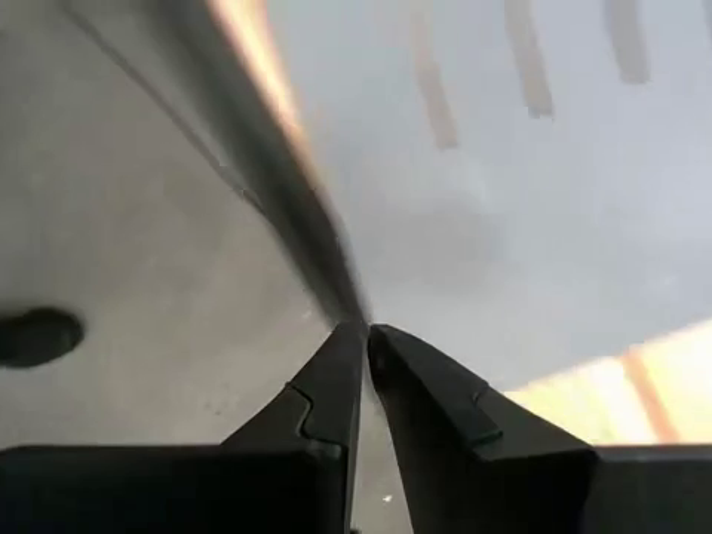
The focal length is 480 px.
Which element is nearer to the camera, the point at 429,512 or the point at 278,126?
the point at 429,512

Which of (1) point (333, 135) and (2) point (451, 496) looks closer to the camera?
(2) point (451, 496)

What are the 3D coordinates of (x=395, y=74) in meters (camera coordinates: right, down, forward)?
(0.013, -0.064, 0.159)

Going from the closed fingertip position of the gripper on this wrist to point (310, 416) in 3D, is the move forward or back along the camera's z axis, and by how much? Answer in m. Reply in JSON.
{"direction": "back", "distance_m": 0.045}

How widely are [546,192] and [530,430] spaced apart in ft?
0.418

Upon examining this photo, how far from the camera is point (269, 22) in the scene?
0.501 feet

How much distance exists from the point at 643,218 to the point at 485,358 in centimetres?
7.5

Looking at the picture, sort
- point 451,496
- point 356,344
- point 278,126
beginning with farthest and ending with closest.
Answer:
point 278,126, point 356,344, point 451,496

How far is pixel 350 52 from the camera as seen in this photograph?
0.514 feet

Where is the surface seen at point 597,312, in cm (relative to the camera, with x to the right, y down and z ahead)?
(9.0, 1.7, 18.2)

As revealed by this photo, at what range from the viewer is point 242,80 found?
15.6 centimetres

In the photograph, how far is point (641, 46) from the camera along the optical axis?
16.4cm

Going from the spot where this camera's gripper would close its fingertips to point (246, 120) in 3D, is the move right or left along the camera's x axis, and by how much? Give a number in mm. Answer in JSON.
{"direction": "left", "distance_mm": 42}

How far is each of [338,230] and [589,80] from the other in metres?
0.099

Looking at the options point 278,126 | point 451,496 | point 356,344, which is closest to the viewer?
point 451,496

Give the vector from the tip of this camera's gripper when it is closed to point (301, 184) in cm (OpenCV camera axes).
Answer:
(-2.4, -4.7, 5.5)

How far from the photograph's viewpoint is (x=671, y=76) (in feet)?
0.548

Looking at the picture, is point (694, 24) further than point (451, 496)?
Yes

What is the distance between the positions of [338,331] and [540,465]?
60 millimetres

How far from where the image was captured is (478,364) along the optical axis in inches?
7.17

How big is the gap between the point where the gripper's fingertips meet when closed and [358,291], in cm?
6.4

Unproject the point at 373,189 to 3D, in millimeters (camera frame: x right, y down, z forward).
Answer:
(6, -27, 166)

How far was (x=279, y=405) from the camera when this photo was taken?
67 mm

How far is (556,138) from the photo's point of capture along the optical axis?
16.8 cm

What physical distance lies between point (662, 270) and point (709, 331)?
0.033m

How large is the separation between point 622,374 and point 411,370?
144 millimetres

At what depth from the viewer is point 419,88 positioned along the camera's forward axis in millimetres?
161
